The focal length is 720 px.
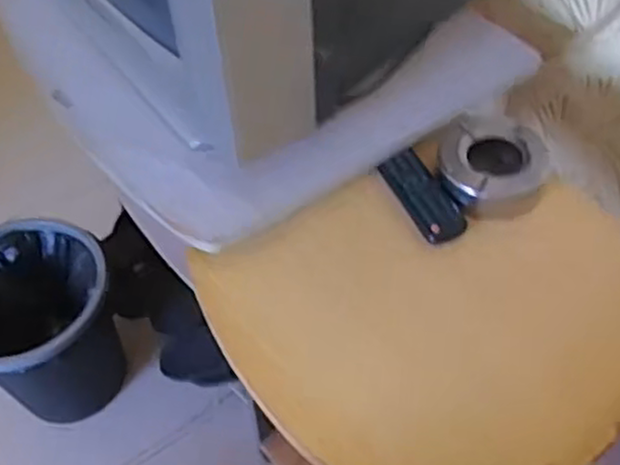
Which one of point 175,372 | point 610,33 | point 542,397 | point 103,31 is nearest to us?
point 542,397

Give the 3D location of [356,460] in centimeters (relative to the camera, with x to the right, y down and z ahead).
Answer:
(3.8, 19.0, 59.5)

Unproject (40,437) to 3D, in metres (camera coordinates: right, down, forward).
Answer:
(-0.422, 0.321, 1.118)

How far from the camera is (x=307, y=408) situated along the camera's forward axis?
0.627 meters

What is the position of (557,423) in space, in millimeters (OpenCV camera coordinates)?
(201, 155, 584)

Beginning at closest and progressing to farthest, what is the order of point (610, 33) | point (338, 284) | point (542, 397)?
point (542, 397) → point (338, 284) → point (610, 33)

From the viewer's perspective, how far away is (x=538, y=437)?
22.84 inches

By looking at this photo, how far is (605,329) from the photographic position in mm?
625

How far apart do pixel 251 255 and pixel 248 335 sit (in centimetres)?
7.7

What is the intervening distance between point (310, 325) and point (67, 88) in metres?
0.398

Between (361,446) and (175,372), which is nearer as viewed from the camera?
(361,446)

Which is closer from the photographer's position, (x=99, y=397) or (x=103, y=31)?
(x=103, y=31)

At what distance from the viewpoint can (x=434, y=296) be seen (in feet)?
2.175

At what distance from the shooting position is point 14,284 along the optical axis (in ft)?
3.430

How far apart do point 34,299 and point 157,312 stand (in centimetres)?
18.5

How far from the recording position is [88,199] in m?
1.355

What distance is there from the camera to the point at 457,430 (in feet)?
1.964

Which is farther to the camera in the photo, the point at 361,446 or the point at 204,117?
the point at 204,117

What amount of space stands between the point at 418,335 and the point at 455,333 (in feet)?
0.109

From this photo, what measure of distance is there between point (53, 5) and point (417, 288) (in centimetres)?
52.3

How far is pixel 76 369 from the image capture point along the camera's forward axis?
111.5 cm

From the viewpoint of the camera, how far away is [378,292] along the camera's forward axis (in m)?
0.673

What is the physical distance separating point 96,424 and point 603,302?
2.619ft
